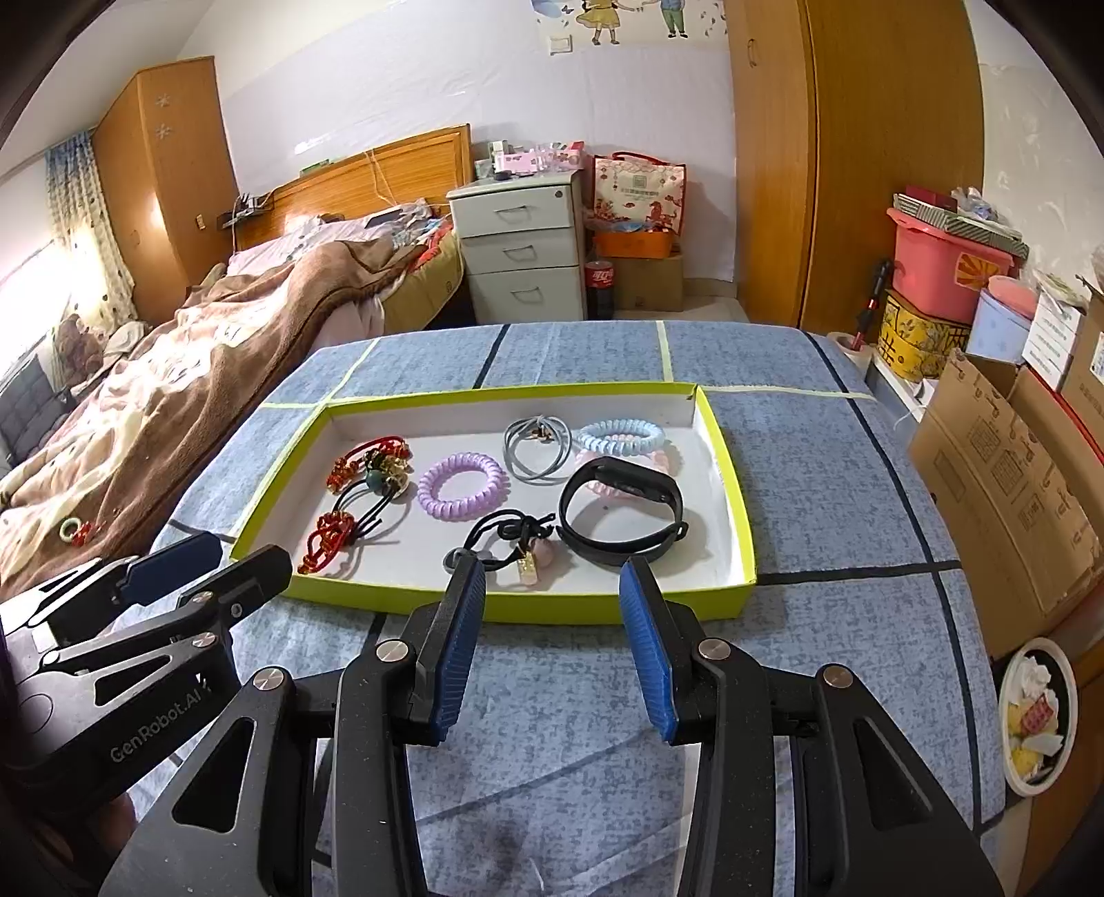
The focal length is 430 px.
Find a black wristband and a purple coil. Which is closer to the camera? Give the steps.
Black wristband: at (630, 477), depth ≈ 21.7 cm
Purple coil: at (492, 493), depth ≈ 24.3 cm
Compare the depths: 21.7 < 24.3
Answer: black wristband
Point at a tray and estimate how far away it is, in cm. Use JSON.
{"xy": [392, 571], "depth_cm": 21.7}
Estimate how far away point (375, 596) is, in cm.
18.2
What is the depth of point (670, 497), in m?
0.213
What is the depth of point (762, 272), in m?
1.122
